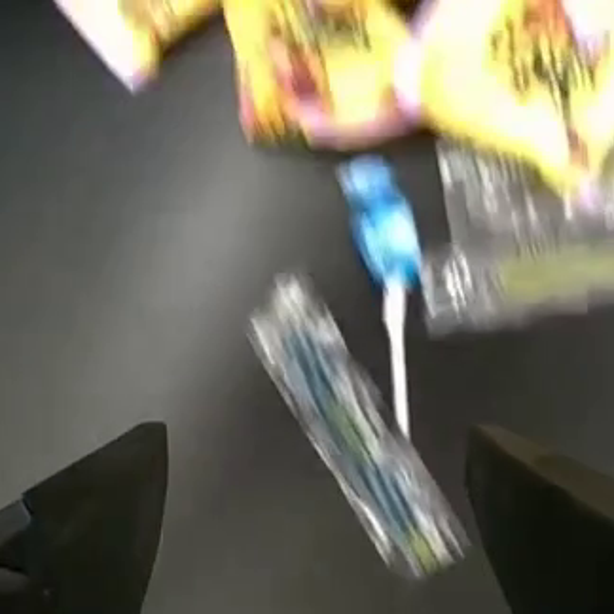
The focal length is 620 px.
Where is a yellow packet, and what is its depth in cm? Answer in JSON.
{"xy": [315, 46], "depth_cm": 19.1}
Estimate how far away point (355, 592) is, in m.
0.22
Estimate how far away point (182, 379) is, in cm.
22.3
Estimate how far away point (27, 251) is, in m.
0.23
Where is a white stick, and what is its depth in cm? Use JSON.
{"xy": [395, 290], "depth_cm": 21.2}
